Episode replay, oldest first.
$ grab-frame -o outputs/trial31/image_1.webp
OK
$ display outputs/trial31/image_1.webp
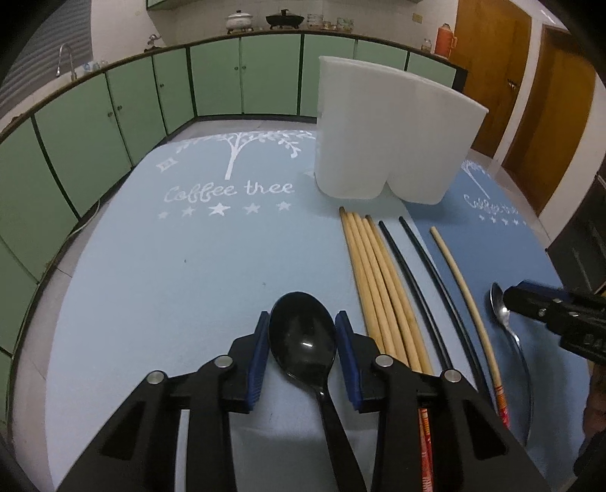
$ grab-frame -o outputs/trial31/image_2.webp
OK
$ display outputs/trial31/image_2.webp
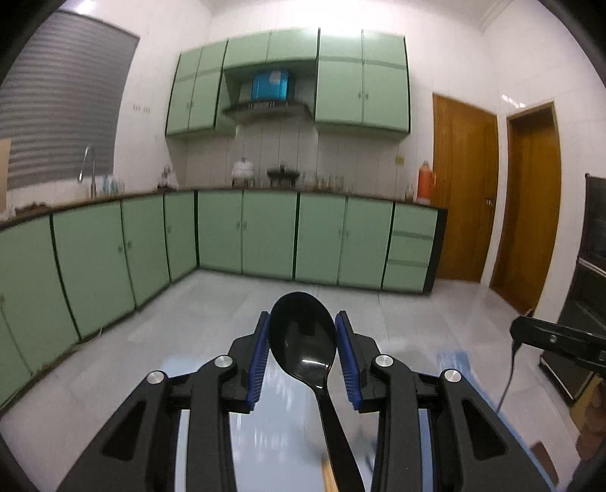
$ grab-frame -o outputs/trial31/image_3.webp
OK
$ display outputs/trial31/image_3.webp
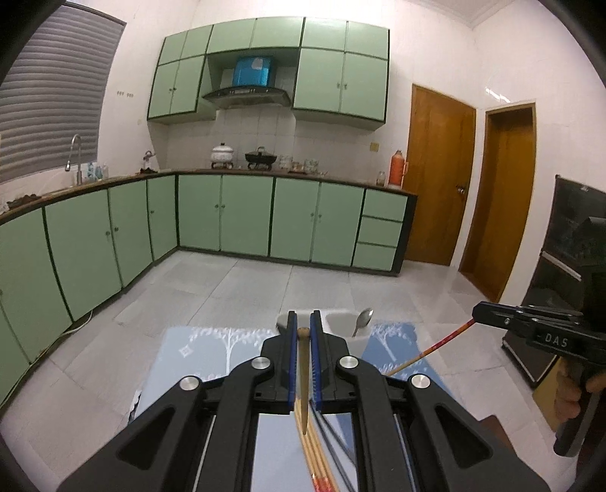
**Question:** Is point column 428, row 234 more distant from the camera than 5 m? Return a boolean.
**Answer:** false

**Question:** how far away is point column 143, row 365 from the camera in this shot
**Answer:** about 0.821 m

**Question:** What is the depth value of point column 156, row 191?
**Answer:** about 1.571 m

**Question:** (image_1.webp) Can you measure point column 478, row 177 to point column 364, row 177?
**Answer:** about 0.255 m

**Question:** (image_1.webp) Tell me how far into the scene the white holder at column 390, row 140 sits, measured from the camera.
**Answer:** about 0.160 m

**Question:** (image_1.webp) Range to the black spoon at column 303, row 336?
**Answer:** about 0.109 m

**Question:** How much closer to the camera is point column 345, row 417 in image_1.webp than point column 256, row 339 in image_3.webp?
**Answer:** 0.366 m

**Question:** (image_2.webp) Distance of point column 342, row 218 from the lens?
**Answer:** about 1.737 m

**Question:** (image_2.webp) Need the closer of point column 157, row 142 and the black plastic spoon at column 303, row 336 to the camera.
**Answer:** the black plastic spoon at column 303, row 336

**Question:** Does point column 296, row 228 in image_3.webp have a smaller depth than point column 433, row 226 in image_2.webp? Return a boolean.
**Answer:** false

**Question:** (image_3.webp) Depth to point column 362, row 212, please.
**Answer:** about 1.845 m

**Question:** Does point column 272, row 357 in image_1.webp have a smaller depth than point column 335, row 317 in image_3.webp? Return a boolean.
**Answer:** true

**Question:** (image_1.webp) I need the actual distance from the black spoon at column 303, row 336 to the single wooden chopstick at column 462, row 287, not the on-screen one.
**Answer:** about 0.135 m

